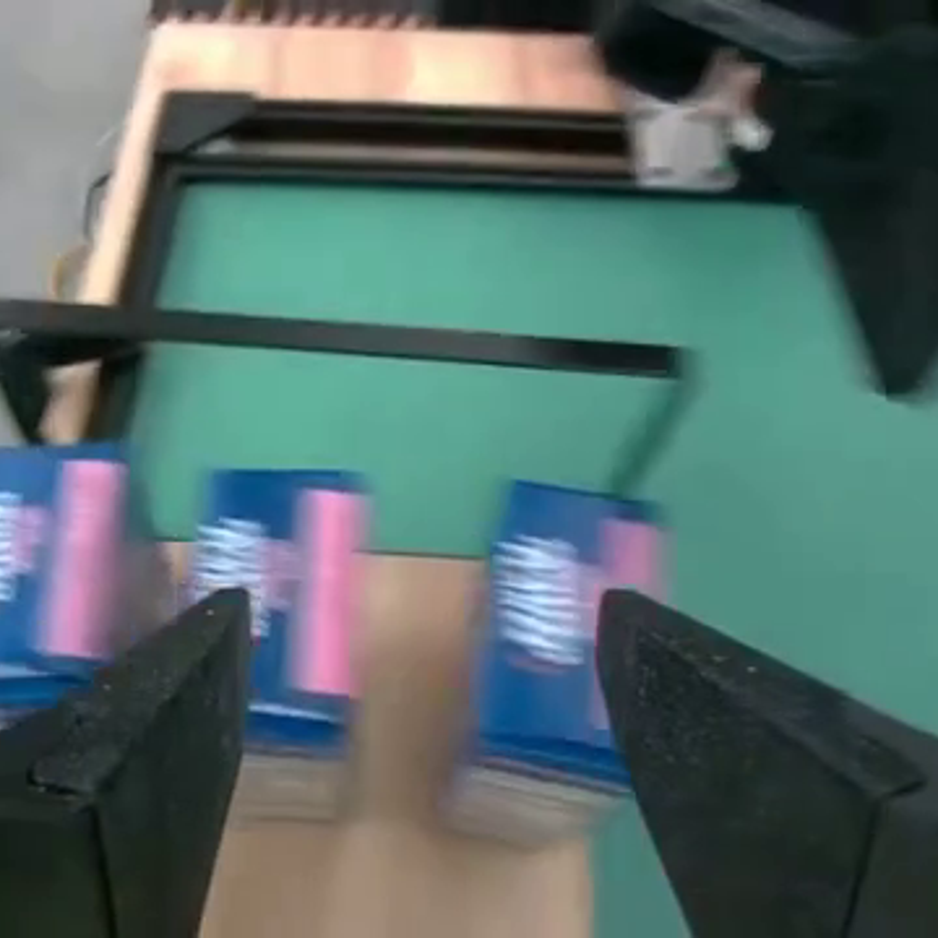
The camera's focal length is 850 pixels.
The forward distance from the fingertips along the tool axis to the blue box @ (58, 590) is eighty-seven millimetres.
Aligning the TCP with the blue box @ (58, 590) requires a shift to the left.
